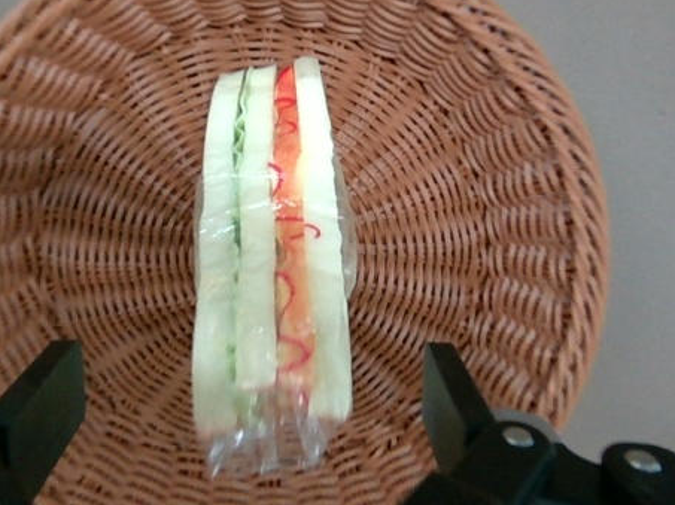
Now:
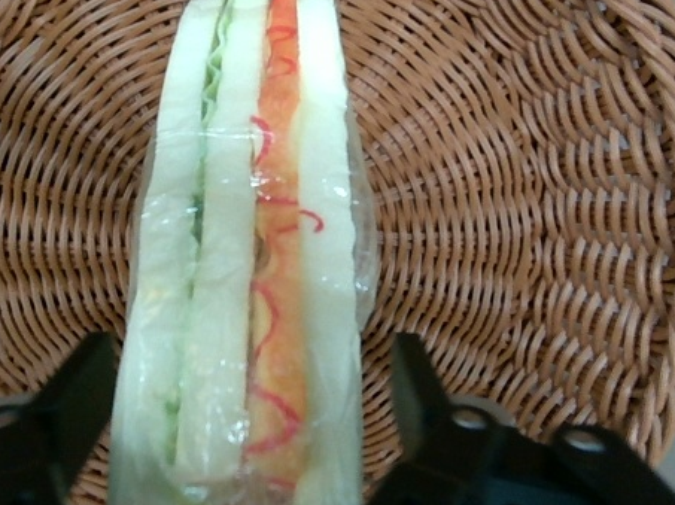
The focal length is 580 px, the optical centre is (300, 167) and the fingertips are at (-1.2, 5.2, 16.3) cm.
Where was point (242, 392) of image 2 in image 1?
[275, 335]
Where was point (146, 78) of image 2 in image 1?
[185, 135]
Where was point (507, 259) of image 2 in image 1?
[459, 263]
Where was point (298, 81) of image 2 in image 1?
[299, 137]
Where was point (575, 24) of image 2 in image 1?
[492, 89]
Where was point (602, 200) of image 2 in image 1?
[524, 214]
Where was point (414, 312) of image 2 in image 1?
[391, 305]
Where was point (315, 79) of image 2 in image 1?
[310, 136]
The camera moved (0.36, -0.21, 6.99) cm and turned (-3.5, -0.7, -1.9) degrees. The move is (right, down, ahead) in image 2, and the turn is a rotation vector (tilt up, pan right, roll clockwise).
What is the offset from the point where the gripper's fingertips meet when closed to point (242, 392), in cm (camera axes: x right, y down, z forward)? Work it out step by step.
In image 1: (275, 335)
Lens distortion: small
With the camera's turn undone = (275, 335) rotated by (3.5, 0.7, 1.9) degrees = (278, 296)
Shift in y = 296 - 392 = -96 px
Pixels from centre = 296 - 167 = 129 px
Depth = (focal length · move down - pixels from centre · move ahead) / shift = (580 · (-0.21) - 129 · 6.99) / (-96) = (-121.8 - 901.71) / (-96) = -1023.51 / (-96) = 10.7 cm
Right of the camera = (x - centre x) · depth / focal length = (242 - 300) · 10.7 / 580 = -1.1 cm
Down from the camera = (y - centre y) · depth / focal length = (392 - 167) · 10.7 / 580 = 4.2 cm
Offset = (right, down, depth) - fingertips = (-1.1, 4.2, 10.7) - (-1.2, 5.2, 16.3) = (0.1, -1.0, -5.6) cm
Would the fingertips close on that exact spot? no
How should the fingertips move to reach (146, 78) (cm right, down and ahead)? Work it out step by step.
In image 1: (185, 135)
Lens distortion: small
With the camera's turn undone = (185, 135) rotated by (3.5, 0.7, 1.9) degrees = (193, 96)
Shift in x = 193 - 146 = 47 px
Pixels from centre = 193 - 300 = -107 px
Depth = (focal length · move right - pixels from centre · move ahead) / shift = (580 · 0.36 - (-107) · 6.99) / 47 = (208.8 - (-747.93)) / 47 = 956.73 / 47 = 20.4 cm
Right of the camera = (x - centre x) · depth / focal length = (146 - 300) · 20.4 / 580 = -5.4 cm
Down from the camera = (y - centre y) · depth / focal length = (78 - 167) · 20.4 / 580 = -3.1 cm
Offset = (right, down, depth) - fingertips = (-5.4, -3.1, 20.4) - (-1.2, 5.2, 16.3) = (-4.2, -8.3, 4.1) cm
Would the fingertips close on that exact spot? no
